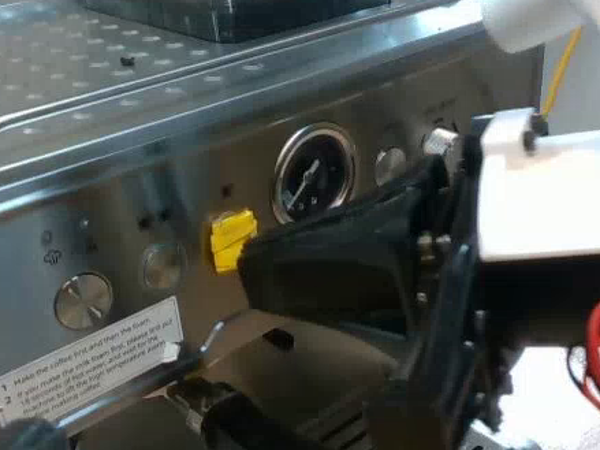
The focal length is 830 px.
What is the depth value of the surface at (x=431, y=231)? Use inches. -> 10.6 inches
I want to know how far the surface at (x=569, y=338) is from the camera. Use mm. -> 247 millimetres
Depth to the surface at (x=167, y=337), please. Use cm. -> 29.5 centimetres
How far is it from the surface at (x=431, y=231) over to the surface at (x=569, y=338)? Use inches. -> 2.2 inches
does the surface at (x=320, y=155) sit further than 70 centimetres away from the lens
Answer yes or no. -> no
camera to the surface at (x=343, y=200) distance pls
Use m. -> 0.339 metres
